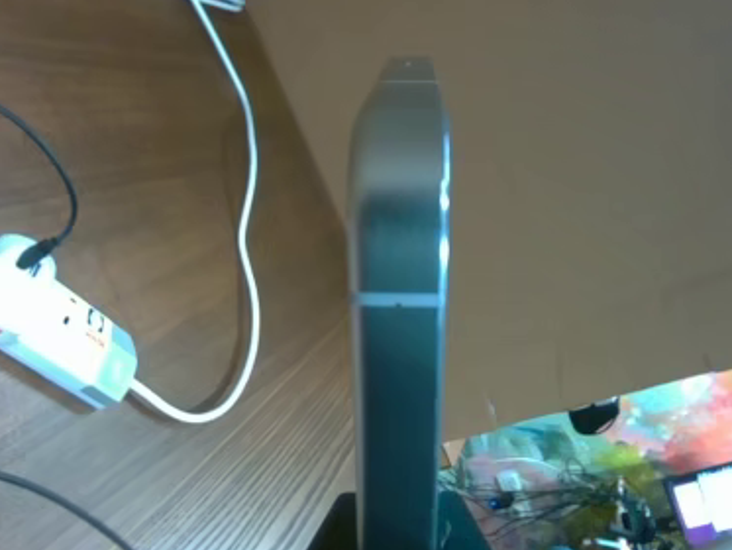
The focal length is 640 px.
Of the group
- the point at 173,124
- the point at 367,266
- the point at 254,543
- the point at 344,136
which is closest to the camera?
the point at 367,266

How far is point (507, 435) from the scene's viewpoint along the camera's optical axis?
2.437m

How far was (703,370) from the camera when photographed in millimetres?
869

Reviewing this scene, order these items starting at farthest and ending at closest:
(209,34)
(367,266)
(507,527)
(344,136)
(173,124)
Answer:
(507,527) → (344,136) → (209,34) → (173,124) → (367,266)

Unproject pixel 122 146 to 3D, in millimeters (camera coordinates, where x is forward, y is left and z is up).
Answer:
(640, 236, 125)

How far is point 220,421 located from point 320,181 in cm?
45.3

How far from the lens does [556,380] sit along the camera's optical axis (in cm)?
93.6

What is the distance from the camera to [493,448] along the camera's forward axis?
96.77 inches

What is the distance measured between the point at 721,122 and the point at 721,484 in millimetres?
1874

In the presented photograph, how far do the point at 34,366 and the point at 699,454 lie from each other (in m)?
2.382

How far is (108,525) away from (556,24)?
74.8 cm

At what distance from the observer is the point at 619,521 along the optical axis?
2.142 metres

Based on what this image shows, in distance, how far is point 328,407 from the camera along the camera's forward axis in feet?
2.646

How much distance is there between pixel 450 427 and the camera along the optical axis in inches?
39.98

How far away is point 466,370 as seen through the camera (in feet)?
3.196

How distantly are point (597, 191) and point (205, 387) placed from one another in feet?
1.847

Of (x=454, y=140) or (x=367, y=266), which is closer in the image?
(x=367, y=266)

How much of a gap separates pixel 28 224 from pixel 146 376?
0.157m

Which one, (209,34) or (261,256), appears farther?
(209,34)

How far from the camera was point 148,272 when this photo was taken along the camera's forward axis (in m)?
0.615

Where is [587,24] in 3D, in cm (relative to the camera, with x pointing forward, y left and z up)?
(80.1, -28.2, 31.7)

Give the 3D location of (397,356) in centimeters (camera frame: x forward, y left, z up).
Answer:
(6.3, -0.3, -0.8)
